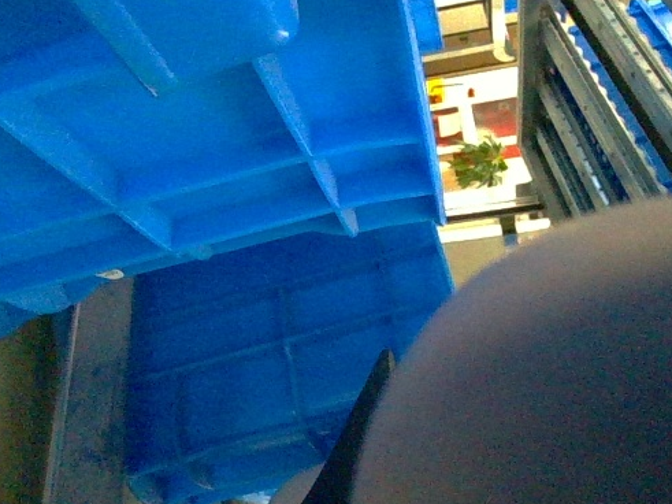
How far back from pixel 173,425 is pixel 654,180 along the optical axis, in inches? Answer: 19.3 inches
camera to pixel 429,407 distance pls
Give it in inches. Answer: 2.5 inches
Find the distance between pixel 654,180 and pixel 407,284. Give it in inches. Answer: 26.2 inches
how far away is pixel 208,366 from the camera in this shot
Give it in inches. Answer: 10.1 inches
If you measured straight from pixel 632,77 to pixel 173,425 with a ruler, what would you get, in inches? Answer: 28.1 inches
Next: pixel 136,415 or pixel 632,77, which is closer to the camera? Answer: pixel 136,415
